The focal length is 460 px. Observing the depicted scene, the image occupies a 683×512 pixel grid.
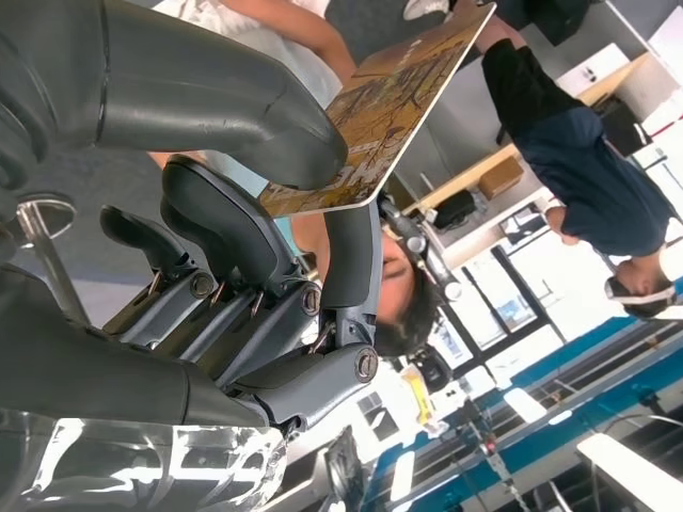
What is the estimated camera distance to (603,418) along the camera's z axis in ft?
12.411

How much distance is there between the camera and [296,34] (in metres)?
0.888

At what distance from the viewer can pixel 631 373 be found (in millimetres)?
3878

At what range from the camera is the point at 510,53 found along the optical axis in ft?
6.778

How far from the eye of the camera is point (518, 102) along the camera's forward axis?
2.023 metres

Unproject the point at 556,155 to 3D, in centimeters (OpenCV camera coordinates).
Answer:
(89.2, -41.9, 192.4)

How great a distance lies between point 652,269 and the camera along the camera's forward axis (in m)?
1.910

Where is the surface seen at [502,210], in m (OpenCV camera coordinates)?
(0.978, -0.276, 2.823)

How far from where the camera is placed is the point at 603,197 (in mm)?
1856

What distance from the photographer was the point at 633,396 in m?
3.812

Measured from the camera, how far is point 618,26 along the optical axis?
248.4 centimetres

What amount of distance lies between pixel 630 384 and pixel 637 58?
2.691m

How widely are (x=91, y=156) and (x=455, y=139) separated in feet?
6.454

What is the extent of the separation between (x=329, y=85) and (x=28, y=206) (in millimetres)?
1665

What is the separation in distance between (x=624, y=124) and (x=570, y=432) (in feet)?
8.209

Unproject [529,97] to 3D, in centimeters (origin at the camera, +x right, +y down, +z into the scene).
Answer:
(81.1, -68.4, 199.7)
